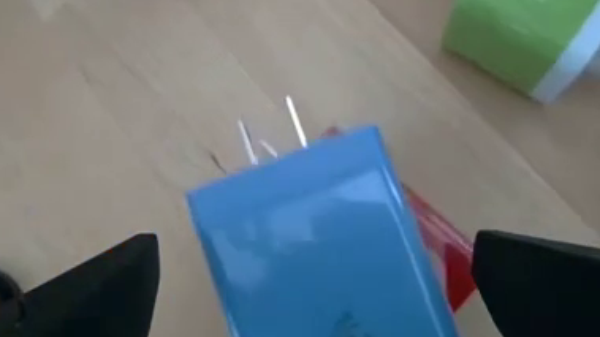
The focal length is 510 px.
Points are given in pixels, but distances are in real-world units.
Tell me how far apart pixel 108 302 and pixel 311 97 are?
0.352ft

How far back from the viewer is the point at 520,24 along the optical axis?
0.138 meters

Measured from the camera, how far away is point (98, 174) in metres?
0.173

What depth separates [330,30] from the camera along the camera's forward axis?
0.175 metres

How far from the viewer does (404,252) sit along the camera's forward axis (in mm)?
103

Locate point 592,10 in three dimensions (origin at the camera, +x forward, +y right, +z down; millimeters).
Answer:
(134, 74, -40)

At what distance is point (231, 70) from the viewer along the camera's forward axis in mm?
176

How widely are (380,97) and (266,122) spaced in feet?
0.125

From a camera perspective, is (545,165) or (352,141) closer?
(352,141)

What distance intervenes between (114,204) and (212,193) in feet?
0.241

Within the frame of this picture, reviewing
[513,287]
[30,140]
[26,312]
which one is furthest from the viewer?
[30,140]

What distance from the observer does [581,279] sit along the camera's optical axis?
0.080 meters

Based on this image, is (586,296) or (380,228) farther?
(380,228)

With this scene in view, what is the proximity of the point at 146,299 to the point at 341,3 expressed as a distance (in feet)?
0.401

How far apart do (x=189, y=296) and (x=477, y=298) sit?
0.087 meters

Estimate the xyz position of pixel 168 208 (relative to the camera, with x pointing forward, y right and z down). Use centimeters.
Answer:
(16.8, -4.4, 1.3)

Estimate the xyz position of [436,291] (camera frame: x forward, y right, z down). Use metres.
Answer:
(0.103, 0.027, 0.025)

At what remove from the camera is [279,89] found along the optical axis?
17.3cm

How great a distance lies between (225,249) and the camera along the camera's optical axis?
107 mm

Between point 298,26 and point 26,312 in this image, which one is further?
point 298,26

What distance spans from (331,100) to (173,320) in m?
0.087

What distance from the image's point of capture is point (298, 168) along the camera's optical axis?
110mm

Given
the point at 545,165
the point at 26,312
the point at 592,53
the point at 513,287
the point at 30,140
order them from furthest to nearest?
the point at 30,140 → the point at 545,165 → the point at 592,53 → the point at 513,287 → the point at 26,312
